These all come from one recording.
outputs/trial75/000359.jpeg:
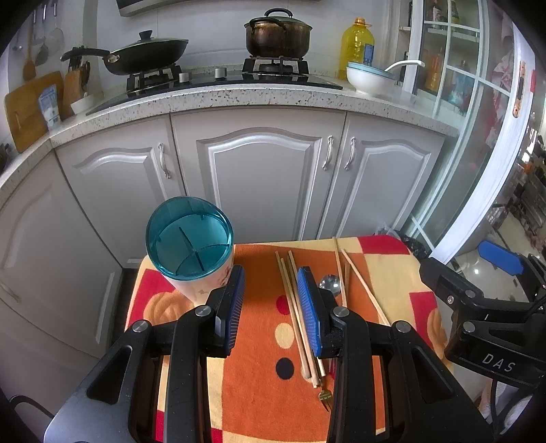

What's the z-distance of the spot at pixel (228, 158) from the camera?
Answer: Seen from the camera, the spot at pixel (228, 158) lies at a depth of 530 mm.
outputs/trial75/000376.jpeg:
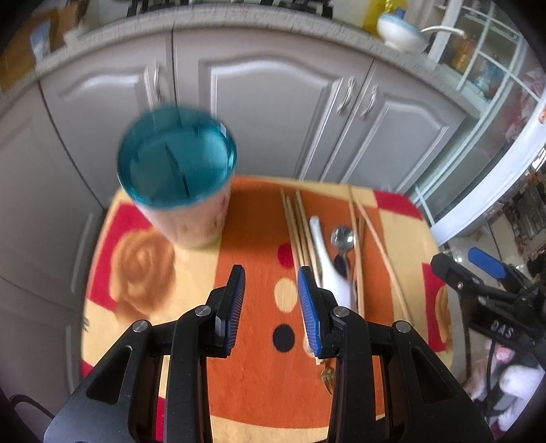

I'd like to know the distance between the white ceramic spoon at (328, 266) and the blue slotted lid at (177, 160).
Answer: Between the white ceramic spoon at (328, 266) and the blue slotted lid at (177, 160), the distance is 233 mm.
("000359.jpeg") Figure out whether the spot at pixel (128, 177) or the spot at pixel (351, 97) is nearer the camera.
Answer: Of the two, the spot at pixel (351, 97) and the spot at pixel (128, 177), the one nearest the camera is the spot at pixel (351, 97).
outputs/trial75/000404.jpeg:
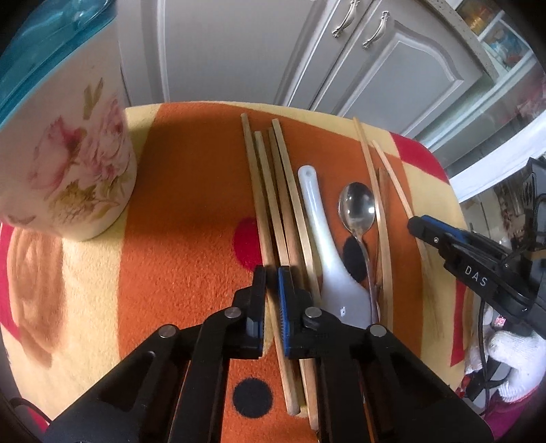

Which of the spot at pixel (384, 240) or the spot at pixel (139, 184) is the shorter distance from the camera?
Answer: Of the spot at pixel (384, 240) and the spot at pixel (139, 184), nearest the camera position is the spot at pixel (139, 184).
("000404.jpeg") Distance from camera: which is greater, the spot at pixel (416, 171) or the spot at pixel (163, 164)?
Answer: Comparing how far the spot at pixel (416, 171) and the spot at pixel (163, 164) are from the camera, the farther is the spot at pixel (416, 171).
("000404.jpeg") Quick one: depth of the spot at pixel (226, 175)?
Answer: The depth at the spot at pixel (226, 175) is 146 mm.
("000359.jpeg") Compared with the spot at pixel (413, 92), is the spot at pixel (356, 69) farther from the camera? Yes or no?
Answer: no
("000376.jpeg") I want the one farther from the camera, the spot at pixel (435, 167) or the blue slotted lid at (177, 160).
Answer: Ranking the spot at pixel (435, 167) and the blue slotted lid at (177, 160) by depth, the farther comes out as the spot at pixel (435, 167).
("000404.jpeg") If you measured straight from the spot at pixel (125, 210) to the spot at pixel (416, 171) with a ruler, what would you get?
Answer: distance from the spot at pixel (125, 210) to the spot at pixel (416, 171) is roughly 302 mm
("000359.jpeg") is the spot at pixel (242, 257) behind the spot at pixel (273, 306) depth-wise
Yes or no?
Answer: yes
